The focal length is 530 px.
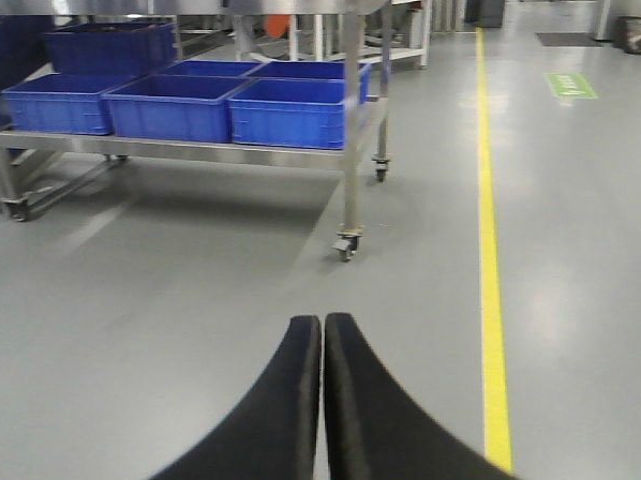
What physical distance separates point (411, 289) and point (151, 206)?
4.151 ft

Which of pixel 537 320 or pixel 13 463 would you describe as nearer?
pixel 13 463

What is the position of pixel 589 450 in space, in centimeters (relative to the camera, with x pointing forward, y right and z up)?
(121.4, 59.8, -46.9)

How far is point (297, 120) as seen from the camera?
1828 mm

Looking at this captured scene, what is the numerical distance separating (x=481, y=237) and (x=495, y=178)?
1.988ft

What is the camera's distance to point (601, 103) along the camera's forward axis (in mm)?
3607

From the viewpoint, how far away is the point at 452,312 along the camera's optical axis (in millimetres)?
1653

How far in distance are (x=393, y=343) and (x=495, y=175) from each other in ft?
4.49

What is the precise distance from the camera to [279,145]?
189.7cm

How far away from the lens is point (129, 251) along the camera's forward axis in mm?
2043

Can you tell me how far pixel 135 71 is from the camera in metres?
2.28

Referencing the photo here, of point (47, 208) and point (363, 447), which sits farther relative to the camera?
point (47, 208)

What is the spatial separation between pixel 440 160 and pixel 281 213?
3.201ft

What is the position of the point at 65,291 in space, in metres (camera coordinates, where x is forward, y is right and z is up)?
(1.818, -0.860, -0.175)

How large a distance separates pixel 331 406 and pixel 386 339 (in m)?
1.49

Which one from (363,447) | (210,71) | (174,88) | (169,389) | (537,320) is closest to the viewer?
(363,447)

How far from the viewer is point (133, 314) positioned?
1.70 m

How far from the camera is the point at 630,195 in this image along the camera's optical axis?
2.35m

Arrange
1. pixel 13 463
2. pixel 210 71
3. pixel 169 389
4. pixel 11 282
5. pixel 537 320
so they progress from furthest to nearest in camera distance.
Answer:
pixel 210 71
pixel 11 282
pixel 537 320
pixel 169 389
pixel 13 463

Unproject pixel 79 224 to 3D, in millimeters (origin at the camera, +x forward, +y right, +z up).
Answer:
(2250, -1011, 66)

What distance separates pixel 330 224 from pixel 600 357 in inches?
42.70

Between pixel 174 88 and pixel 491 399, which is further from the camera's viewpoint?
pixel 174 88

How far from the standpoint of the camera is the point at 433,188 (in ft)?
8.08
